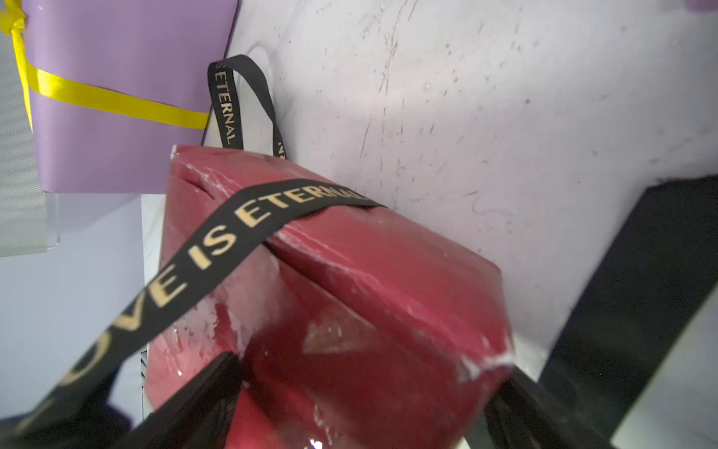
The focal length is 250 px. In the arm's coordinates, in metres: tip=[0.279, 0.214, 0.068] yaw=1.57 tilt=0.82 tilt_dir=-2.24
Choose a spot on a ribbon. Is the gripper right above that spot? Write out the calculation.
Ribbon: pixel (61, 89)
Spot straight below the gripper: (356, 362)
Gap right in the picture ~ -0.261 m
Gap up in the picture ~ 0.150 m
Picture right, in the arm's axes = (cos(yaw), sin(yaw)) = (cos(1.57), sin(1.57)) = (0.001, 1.000)
Picture up, in the arm's axes = (-sin(yaw), cos(yaw)) = (-1.000, 0.001)
Move = gap right * picture right + gap up * picture up = -0.261 * (0.001, 1.000) + 0.150 * (-1.000, 0.001) = (-0.150, -0.261) m
Goal = tip + move = (0.279, 0.214) + (-0.150, -0.261) = (0.129, -0.047) m
Distance to move = sqrt((-0.150)**2 + (-0.261)**2) = 0.301 m
Lined up (within 0.02 m)? 0.301 >= 0.02, so no
